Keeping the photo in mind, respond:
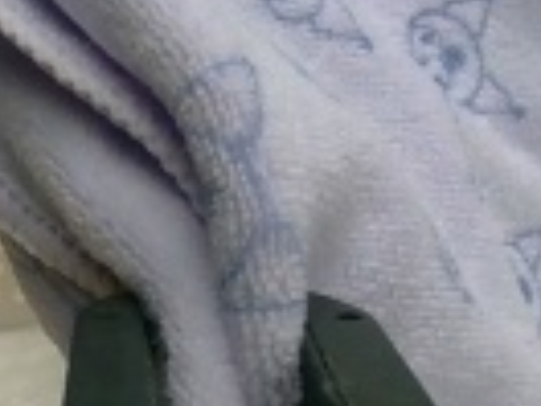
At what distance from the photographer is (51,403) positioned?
385 mm

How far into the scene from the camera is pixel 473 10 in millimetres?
188

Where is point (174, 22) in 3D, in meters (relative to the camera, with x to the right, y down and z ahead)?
(-0.010, -0.019, 0.095)

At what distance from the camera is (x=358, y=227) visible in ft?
0.398

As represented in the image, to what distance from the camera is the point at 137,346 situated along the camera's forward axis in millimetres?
88

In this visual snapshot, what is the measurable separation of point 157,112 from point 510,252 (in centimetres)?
9.9

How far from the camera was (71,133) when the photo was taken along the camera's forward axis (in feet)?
0.319

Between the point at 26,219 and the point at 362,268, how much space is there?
1.81 inches

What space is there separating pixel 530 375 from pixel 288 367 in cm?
7.1

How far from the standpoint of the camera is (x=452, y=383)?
13.8cm

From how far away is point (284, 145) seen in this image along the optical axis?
0.101 meters

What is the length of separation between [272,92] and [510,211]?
91 mm

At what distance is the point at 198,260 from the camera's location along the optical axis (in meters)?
0.097

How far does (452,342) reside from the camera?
136 millimetres

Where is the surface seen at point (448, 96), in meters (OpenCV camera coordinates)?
(0.033, -0.020, 0.181)

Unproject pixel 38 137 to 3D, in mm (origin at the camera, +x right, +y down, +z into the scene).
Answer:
(-26, -7, 97)

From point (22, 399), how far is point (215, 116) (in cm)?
32.0

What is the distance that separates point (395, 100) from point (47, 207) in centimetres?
7.7
